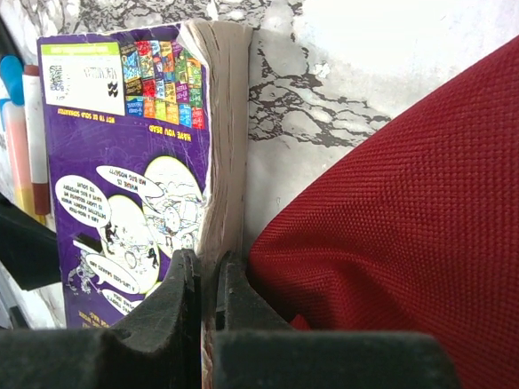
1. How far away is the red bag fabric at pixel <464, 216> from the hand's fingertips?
0.087 metres
